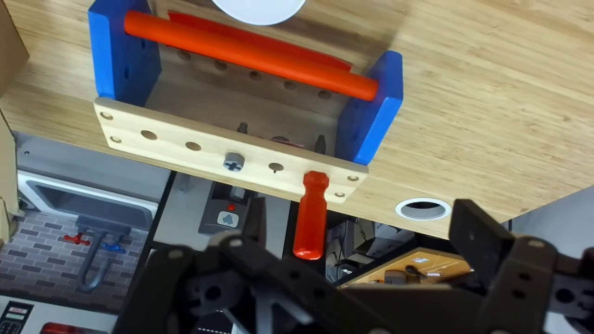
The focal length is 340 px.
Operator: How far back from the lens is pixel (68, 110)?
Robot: 52.6 centimeters
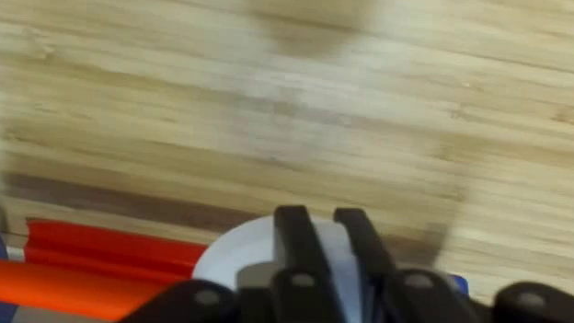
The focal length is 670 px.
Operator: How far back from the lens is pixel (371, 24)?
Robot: 27.5 centimeters
